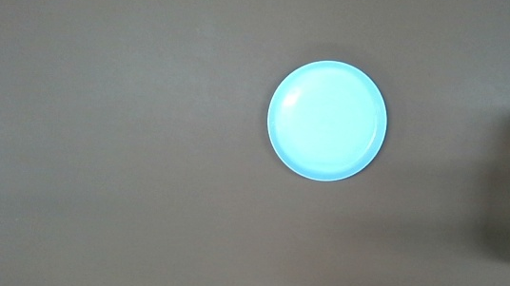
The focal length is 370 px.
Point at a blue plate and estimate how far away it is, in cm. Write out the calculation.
Location: (326, 109)
Opposite edges: (327, 61), (327, 181)
Size in pixels = 181 - 61 = 120 px
Physical size ≈ 18.6 cm
Distance = focal length · physical size / size in pixels = 370 · 18.6 / 120 = 57.4 cm
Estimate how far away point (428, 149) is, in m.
0.595
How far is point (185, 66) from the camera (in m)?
0.590
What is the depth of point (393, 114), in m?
0.588
